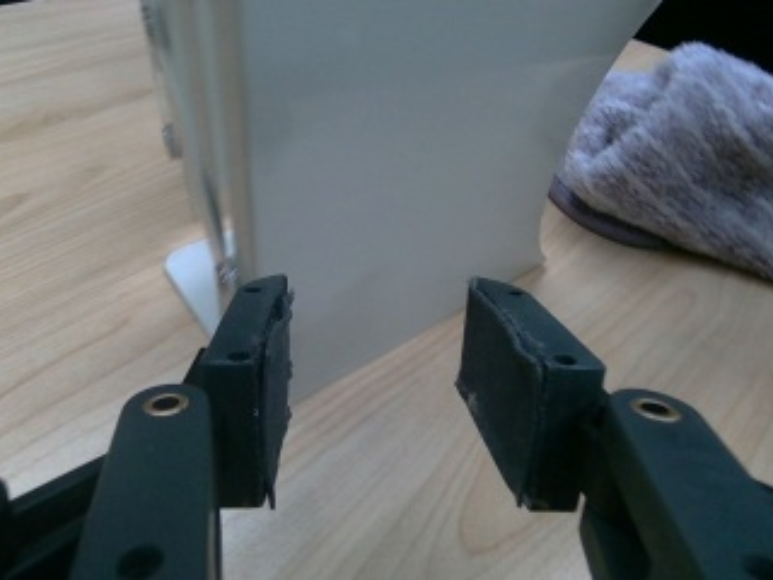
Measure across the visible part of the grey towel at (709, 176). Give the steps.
Actual size ≈ 7.9 cm
Opposite edges: (691, 251), (738, 58)
Size in pixels = √((738 − 691)² + (251 − 58)²) = 199 px
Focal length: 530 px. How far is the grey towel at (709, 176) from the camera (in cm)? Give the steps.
Depth = focal length × actual size / size in pixels = 530 × 7.9 / 199 = 21.0 cm
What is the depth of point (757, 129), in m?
0.20
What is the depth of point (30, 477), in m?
0.14
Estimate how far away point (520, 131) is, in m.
0.16
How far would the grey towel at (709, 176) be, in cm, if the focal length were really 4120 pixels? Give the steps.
Depth = focal length × actual size / size in pixels = 4120 × 7.9 / 199 = 163.6 cm
